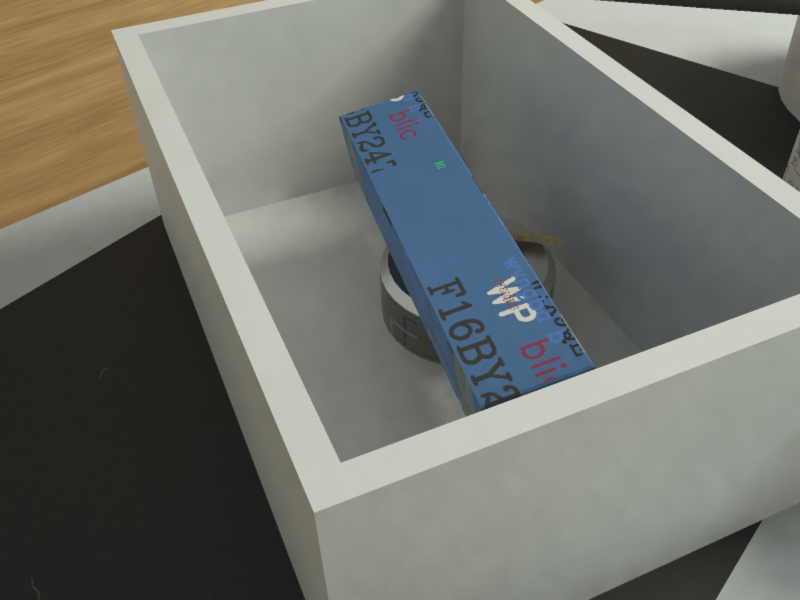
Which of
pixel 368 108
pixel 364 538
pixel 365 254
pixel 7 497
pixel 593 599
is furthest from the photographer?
pixel 365 254

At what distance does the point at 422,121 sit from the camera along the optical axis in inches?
15.44

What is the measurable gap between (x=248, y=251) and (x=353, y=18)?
139 millimetres

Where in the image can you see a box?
[458, 259]

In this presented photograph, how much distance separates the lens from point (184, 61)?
0.416m

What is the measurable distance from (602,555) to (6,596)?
0.734 ft

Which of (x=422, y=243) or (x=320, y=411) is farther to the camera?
(x=320, y=411)

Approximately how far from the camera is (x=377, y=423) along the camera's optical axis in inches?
14.45

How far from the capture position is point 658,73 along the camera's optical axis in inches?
23.89

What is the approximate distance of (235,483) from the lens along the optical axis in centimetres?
34.9

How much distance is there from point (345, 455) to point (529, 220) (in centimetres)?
18.5

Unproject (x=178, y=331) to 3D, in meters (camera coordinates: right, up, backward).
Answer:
(-0.113, -0.016, -0.418)

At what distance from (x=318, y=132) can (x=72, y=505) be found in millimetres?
242

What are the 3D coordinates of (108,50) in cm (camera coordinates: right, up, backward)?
(-28.6, 24.5, -80.6)

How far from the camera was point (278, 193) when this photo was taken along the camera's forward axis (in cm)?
48.9

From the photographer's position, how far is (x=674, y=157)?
1.086 ft

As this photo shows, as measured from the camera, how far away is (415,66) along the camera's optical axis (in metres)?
0.473

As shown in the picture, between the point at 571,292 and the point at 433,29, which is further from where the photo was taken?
the point at 433,29
